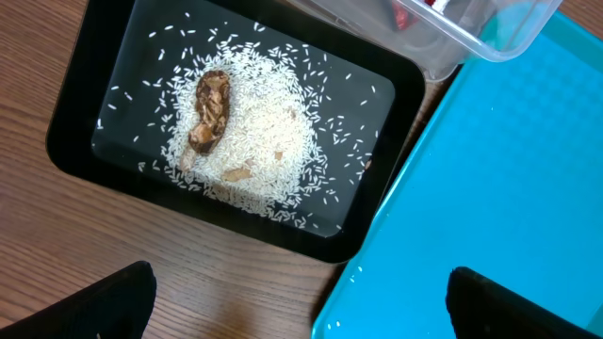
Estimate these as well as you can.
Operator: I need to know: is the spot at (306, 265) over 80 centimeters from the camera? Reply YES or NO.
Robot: NO
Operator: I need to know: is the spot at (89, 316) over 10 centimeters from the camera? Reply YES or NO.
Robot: NO
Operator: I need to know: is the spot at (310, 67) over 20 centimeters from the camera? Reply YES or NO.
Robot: YES
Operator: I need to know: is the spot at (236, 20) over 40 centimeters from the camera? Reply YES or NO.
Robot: NO
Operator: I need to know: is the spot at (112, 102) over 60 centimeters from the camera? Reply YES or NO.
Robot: NO
